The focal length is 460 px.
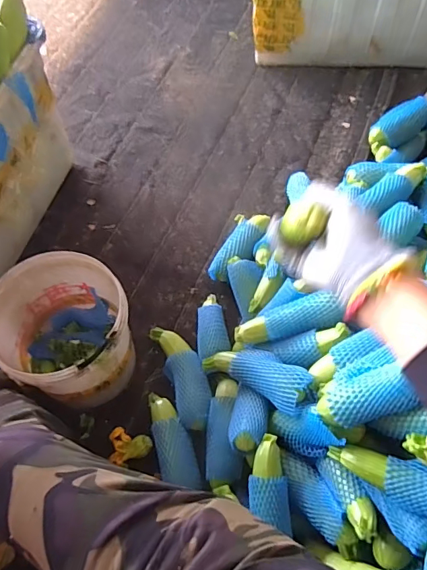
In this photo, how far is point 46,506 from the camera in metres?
0.490

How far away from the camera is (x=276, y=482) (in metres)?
0.761

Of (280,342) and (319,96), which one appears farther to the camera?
(319,96)

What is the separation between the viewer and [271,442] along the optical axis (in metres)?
0.783

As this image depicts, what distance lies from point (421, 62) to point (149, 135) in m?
0.864

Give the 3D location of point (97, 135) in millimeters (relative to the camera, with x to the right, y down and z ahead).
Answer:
(-343, -425, 1421)

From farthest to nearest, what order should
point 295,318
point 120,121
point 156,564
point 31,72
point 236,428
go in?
point 120,121, point 31,72, point 295,318, point 236,428, point 156,564

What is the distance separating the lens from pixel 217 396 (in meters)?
0.933

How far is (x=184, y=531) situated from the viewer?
48.5 centimetres

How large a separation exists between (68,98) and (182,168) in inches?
18.56

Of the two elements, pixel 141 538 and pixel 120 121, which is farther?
pixel 120 121

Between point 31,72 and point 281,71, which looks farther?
point 281,71

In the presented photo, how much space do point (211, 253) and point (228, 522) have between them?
76.2 centimetres

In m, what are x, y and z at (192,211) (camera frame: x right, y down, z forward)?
(-0.058, -0.184, 1.267)

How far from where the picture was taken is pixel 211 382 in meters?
0.962

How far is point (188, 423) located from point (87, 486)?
40.4cm

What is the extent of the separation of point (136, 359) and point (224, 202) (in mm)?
505

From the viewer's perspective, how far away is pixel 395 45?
4.834ft

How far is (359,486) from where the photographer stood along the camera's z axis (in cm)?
72.4

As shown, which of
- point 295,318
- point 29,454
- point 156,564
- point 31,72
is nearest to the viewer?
point 156,564

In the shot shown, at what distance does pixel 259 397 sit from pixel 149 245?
529mm

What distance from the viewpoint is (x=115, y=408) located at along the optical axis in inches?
38.04

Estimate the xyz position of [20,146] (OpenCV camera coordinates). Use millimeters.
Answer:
(-418, -288, 1033)
